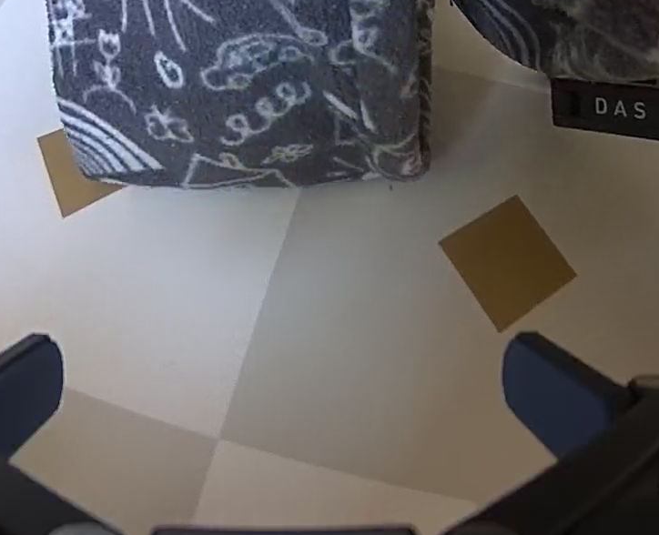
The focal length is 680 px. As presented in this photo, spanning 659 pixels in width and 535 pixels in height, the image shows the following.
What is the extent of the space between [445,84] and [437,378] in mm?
138

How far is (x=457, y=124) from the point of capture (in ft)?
0.93

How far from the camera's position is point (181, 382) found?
22.3 cm

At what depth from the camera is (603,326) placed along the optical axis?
245 millimetres

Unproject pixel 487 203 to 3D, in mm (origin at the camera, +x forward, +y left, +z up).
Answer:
(267, -64, 25)

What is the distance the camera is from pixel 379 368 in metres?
0.23

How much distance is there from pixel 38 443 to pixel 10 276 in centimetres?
6.5

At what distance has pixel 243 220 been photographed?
0.832 ft

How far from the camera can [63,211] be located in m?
0.25

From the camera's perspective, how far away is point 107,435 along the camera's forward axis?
21.2cm

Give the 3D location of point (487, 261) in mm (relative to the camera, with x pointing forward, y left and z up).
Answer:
(255, -60, 1)

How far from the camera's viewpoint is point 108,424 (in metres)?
0.21

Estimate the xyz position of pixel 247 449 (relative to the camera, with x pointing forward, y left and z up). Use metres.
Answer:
(0.216, 0.026, -0.060)

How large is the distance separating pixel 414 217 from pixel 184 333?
0.10 metres

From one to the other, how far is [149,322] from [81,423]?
0.142ft

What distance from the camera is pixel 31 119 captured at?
266 mm
